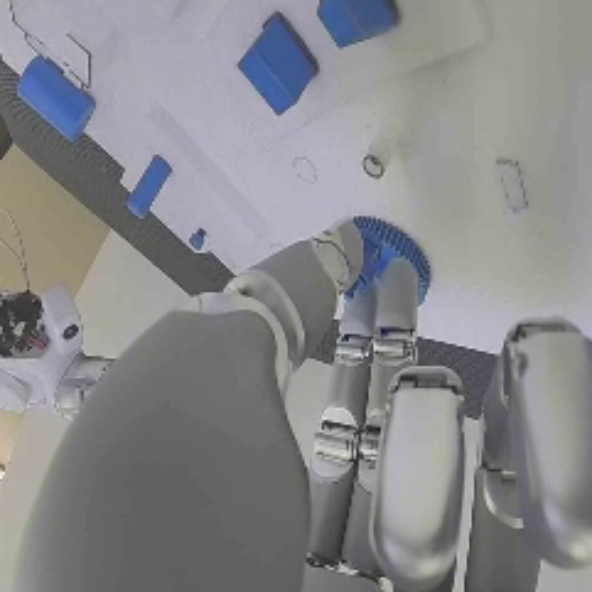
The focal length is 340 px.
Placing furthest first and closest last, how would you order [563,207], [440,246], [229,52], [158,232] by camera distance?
[158,232] > [440,246] > [229,52] > [563,207]

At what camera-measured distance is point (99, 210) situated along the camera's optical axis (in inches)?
20.03

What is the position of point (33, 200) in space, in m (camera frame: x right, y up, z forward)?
(-1.294, 0.446, 1.364)

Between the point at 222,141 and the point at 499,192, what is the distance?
142mm

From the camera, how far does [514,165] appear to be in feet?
0.34

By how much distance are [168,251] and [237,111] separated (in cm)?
34.6

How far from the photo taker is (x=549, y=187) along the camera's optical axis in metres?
0.10

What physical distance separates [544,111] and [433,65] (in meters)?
0.04

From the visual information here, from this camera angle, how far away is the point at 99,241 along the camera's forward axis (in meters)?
1.62

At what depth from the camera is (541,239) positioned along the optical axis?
4.55 inches

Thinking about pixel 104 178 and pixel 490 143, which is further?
pixel 104 178

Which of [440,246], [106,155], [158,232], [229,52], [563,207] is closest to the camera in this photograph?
[563,207]

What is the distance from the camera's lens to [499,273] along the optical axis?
0.14 meters

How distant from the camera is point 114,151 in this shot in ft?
0.92

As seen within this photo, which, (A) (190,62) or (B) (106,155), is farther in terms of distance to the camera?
(B) (106,155)

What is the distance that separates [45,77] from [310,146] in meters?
0.21

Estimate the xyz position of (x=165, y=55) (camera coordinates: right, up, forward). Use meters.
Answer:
(-0.063, 0.099, 0.149)

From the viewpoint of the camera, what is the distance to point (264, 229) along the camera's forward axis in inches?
9.52

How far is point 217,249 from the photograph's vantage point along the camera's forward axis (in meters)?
0.32

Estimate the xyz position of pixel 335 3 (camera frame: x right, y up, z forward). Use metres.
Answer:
(0.010, 0.060, 0.075)

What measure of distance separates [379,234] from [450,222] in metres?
0.04

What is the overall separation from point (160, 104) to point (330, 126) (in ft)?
0.36

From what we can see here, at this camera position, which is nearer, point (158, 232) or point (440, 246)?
point (440, 246)
